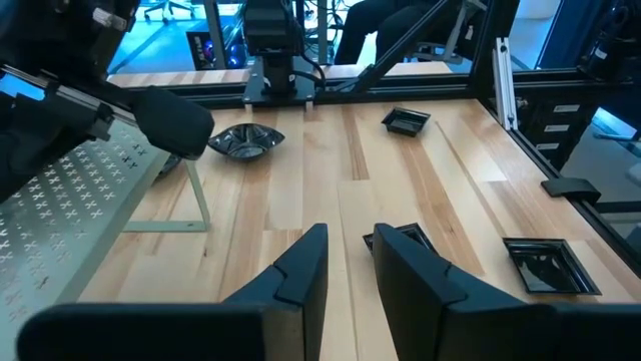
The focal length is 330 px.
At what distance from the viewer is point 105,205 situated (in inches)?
7.92

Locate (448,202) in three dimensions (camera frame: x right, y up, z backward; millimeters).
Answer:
(151, -22, -390)

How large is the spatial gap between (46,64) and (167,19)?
16.216 ft

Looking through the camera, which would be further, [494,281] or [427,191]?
[427,191]

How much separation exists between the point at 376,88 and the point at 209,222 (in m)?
0.386

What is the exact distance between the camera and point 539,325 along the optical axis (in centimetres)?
3.6

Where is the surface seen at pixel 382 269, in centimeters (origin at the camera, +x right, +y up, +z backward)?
(1.7, -2.5, -9.5)

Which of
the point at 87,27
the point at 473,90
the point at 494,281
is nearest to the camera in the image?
the point at 87,27

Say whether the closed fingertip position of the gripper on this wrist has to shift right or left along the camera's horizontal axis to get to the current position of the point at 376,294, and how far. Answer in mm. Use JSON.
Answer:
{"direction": "right", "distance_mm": 39}

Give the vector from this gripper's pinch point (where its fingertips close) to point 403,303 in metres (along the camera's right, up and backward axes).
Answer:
(0.009, -0.010, 0.031)

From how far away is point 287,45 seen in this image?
50.9 cm

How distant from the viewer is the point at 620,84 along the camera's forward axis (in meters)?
0.584

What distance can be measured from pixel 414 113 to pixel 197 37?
2261 millimetres

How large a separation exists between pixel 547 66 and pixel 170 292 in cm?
322.5

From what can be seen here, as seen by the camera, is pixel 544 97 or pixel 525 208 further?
pixel 544 97

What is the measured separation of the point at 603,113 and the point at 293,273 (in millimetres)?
3003

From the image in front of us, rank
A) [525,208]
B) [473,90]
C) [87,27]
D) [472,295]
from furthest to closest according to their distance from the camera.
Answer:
[473,90], [525,208], [87,27], [472,295]

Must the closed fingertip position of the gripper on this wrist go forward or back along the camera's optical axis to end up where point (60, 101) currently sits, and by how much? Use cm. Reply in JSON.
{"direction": "forward", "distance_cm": 5.0}

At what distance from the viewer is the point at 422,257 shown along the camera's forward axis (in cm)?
7.9

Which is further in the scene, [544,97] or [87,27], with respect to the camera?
[544,97]

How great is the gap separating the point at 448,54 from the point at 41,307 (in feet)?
7.701

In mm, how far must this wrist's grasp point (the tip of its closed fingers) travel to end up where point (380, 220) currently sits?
267

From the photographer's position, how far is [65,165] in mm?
233

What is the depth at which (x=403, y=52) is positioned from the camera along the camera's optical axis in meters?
0.536

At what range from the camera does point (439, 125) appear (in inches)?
20.61

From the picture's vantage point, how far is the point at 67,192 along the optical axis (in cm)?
21.1

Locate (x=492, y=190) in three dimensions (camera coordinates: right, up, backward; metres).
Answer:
(0.212, -0.008, -0.404)
